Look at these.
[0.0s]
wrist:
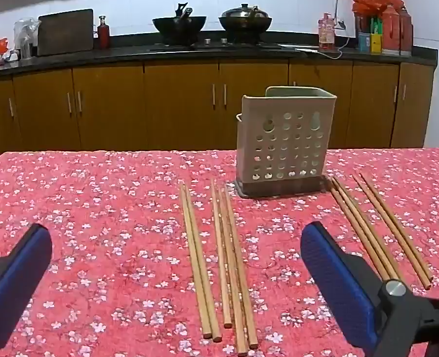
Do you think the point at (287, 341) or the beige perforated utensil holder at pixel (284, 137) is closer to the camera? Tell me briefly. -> Should be the point at (287, 341).
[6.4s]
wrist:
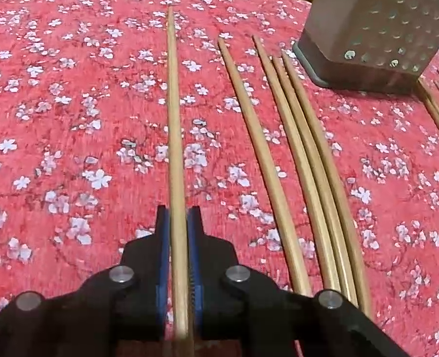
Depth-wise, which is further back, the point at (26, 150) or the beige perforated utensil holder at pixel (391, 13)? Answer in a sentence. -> The beige perforated utensil holder at pixel (391, 13) is more distant.
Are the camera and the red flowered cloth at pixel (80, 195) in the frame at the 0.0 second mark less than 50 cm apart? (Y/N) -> Y
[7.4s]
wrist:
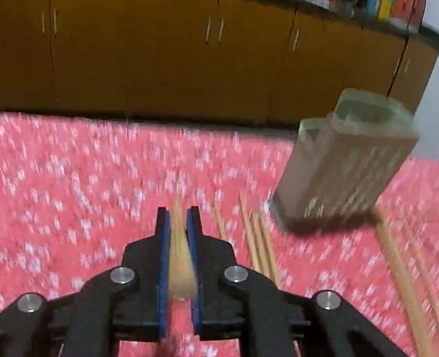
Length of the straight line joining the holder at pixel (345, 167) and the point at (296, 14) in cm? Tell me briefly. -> Straight line: 127.2 cm.
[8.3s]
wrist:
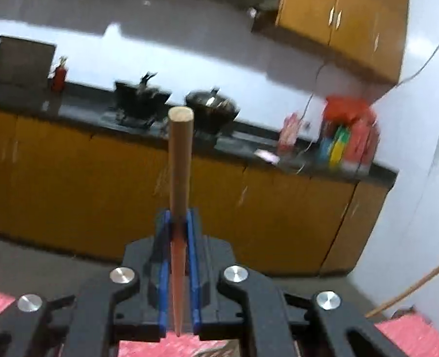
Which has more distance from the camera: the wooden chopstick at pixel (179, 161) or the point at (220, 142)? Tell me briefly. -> The point at (220, 142) is the more distant one.
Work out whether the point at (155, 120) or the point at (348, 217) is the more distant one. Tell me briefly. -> The point at (348, 217) sits farther back.
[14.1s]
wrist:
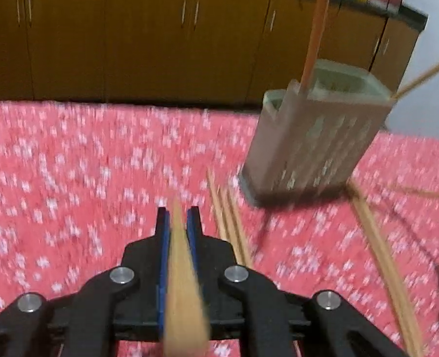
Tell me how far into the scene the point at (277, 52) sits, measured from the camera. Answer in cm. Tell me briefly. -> Roughly 145.2 cm from the viewpoint.
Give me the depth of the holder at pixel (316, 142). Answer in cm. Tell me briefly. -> Close to 27.5 cm.
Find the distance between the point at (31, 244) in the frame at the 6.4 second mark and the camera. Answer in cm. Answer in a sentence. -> The camera is 11.0 cm from the point at (31, 244) in the frame at the 6.4 second mark.
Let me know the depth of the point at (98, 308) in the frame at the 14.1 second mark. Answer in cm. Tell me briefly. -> Roughly 6.5 cm from the viewpoint.
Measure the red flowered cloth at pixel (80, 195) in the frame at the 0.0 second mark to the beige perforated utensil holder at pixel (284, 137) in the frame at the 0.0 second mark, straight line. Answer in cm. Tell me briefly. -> My estimate is 30.5 cm.
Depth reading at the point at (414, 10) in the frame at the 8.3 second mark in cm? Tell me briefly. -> 171.0 cm.
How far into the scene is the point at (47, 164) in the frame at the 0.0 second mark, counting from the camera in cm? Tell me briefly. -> Looks like 49.9 cm.
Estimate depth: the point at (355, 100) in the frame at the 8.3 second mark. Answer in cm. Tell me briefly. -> That's 216.1 cm.
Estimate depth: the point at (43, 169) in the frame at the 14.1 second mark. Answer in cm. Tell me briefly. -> About 29.0 cm from the camera.
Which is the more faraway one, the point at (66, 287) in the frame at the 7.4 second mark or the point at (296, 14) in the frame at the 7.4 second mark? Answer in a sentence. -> It would be the point at (296, 14) in the frame at the 7.4 second mark.
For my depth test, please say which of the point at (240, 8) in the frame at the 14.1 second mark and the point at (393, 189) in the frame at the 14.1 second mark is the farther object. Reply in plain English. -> The point at (240, 8) in the frame at the 14.1 second mark, by depth.
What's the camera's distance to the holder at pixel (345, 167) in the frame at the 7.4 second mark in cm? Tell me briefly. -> Somewhere near 27.1 cm.
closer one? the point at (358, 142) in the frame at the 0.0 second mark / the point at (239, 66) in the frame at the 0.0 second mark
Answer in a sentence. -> The point at (239, 66) in the frame at the 0.0 second mark is nearer the lens.
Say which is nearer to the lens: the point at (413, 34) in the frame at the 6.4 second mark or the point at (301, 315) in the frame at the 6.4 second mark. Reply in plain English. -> Closer: the point at (301, 315) in the frame at the 6.4 second mark
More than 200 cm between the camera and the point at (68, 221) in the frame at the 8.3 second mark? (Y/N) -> N
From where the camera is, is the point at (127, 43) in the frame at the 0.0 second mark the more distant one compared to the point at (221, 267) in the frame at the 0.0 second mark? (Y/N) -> Y
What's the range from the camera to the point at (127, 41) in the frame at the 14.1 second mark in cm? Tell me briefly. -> Estimated at 122.6 cm.
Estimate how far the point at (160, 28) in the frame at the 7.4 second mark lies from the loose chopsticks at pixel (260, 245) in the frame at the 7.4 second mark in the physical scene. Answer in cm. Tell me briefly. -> That's roughly 119.4 cm.
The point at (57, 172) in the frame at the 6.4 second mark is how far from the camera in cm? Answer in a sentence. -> The point at (57, 172) in the frame at the 6.4 second mark sits about 13.2 cm away.
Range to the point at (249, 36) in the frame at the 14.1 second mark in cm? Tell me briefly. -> Somewhere near 135.4 cm.
